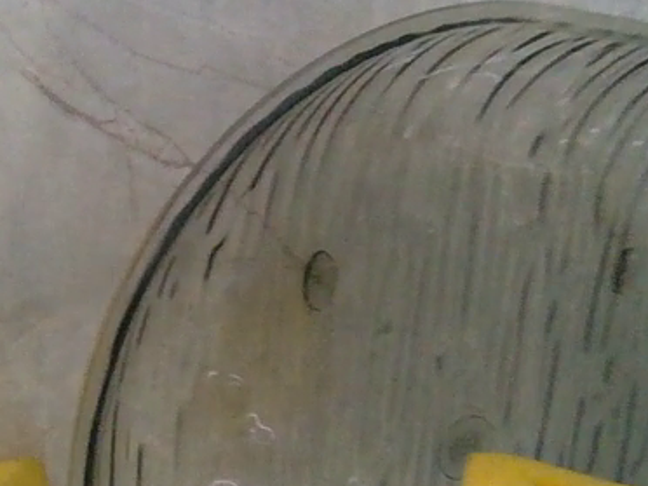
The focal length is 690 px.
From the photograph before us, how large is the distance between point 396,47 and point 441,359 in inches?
2.08

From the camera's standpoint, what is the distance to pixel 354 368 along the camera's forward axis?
11.2cm

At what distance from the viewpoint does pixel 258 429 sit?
0.106 m

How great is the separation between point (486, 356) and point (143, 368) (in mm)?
62

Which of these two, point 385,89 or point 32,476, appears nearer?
point 32,476

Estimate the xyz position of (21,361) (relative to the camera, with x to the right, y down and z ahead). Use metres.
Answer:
(-0.040, 0.016, 0.086)

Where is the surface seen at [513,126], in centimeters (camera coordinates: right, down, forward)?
(3.1, -2.0, 11.8)

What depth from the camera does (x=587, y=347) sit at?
0.138m

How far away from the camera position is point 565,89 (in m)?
0.122

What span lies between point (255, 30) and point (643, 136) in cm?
8.0

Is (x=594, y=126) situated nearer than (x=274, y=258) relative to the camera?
No

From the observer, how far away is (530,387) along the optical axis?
0.132 metres

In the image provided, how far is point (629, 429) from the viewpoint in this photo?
0.149 meters

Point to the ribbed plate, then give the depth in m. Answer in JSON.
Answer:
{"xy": [450, 283], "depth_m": 0.118}

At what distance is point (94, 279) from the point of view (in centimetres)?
8.9

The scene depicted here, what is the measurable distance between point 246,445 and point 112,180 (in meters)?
0.046

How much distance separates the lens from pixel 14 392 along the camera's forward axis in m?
0.087

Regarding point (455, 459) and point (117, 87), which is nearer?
point (117, 87)
